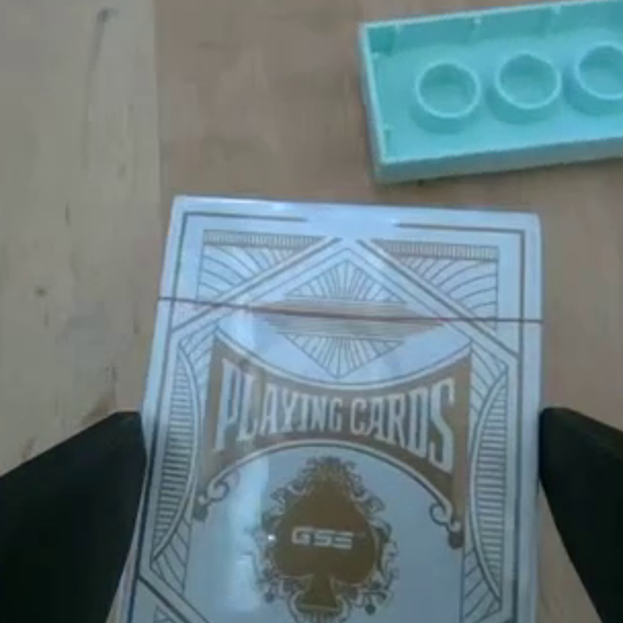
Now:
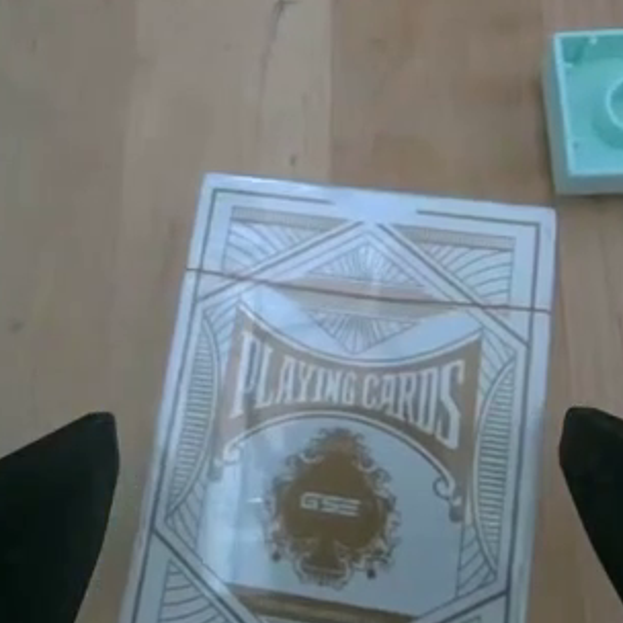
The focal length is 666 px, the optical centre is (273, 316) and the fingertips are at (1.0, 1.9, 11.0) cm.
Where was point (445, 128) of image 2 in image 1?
[269, 126]
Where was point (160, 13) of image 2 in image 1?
out of view
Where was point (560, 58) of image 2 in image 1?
[367, 48]
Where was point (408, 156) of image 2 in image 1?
[235, 158]
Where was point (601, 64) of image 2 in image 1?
[412, 52]
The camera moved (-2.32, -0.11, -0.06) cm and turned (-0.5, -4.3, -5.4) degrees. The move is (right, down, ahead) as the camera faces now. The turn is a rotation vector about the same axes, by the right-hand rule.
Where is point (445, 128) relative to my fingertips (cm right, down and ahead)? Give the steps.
Match in image 1: (269, 126)
Lens distortion: small
With the camera's turn undone = (269, 126) rotated by (0.5, 4.3, 5.4) degrees = (337, 122)
Parallax in x = 337 - 445 = -108 px
Pixels from centre = 337 - 273 = 64 px
Depth = (focal length * move right - pixels from centre * move ahead) / parallax = (666 * (-2.32) - 64 * (-0.06)) / (-108) = (-1545.12 - (-3.84)) / (-108) = -1541.28 / (-108) = 14.3 cm
Right of the camera = (x - centre x) * depth / focal length = (445 - 273) * 14.3 / 666 = 3.7 cm
Down from the camera = (y - centre y) * depth / focal length = (128 - 316) * 14.3 / 666 = -4.0 cm
Offset = (right, down, depth) - fingertips = (3.7, -4.0, 14.3) - (1.0, 1.9, 11.0) = (2.7, -5.9, 3.3) cm
Between the fingers? no
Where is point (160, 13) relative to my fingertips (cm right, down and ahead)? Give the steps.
Match in image 1: out of view, so can't triangulate
Depth ~ 15.7 cm
Right of the camera = (x - centre x) * depth / focal length = (160 - 273) * 15.7 / 666 = -2.7 cm
Down from the camera = (y - centre y) * depth / focal length = (13 - 316) * 15.7 / 666 = -7.1 cm
Offset = (right, down, depth) - fingertips = (-2.7, -7.1, 15.7) - (1.0, 1.9, 11.0) = (-3.7, -9.0, 4.7) cm
Between the fingers? no
